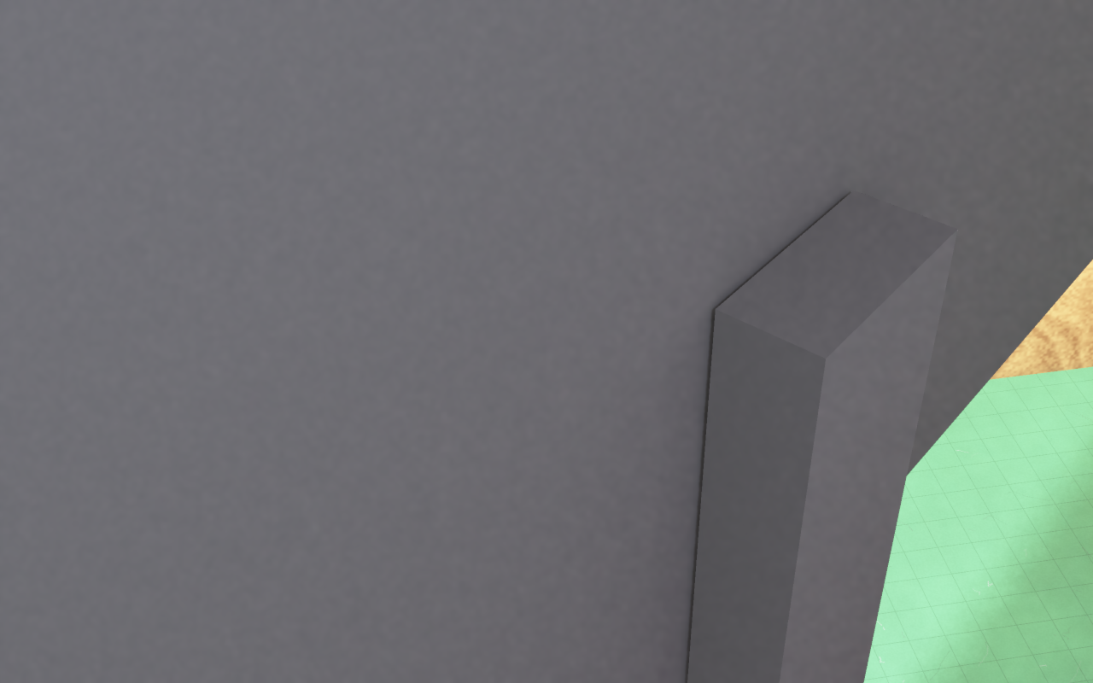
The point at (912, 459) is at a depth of 0.434 m.
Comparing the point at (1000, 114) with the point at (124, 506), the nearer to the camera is the point at (124, 506).
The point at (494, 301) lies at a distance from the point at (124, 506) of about 0.068 m.
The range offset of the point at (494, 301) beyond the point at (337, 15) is 0.050 m.
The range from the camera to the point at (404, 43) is 0.168 m.
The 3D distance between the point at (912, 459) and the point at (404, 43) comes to 0.308 m.
